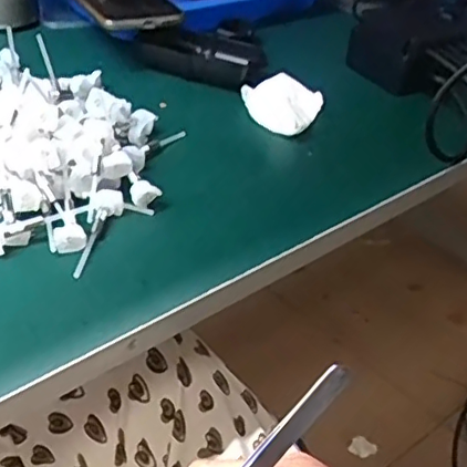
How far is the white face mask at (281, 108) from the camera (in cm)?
52.9
